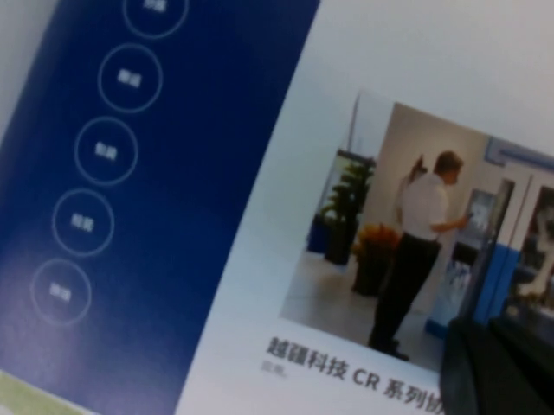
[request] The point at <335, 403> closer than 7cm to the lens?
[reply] no
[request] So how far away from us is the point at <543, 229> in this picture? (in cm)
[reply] about 12.7cm
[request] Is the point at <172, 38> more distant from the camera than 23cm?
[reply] no
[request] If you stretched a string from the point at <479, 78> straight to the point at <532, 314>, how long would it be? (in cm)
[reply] about 5.8cm
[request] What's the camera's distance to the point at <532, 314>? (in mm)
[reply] about 127mm
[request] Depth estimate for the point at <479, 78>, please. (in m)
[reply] about 0.125m
